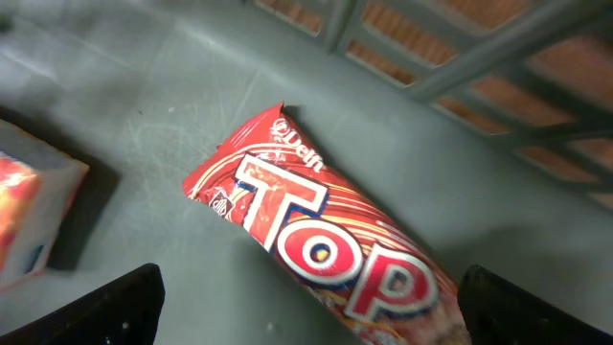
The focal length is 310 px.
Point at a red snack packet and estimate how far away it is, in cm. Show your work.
Pixel: (264, 182)
Edges: (303, 284), (378, 211)
Size in the image = sqrt((378 - 303)^2 + (284 - 211)^2) = 105 px
Actual size ≈ 4.0 cm
Distance from the camera = focal length * actual size / size in the image = 310 * 4.0 / 105 = 11.8 cm
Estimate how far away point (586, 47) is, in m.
0.058
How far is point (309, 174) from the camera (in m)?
0.114
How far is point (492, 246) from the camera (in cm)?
13.6
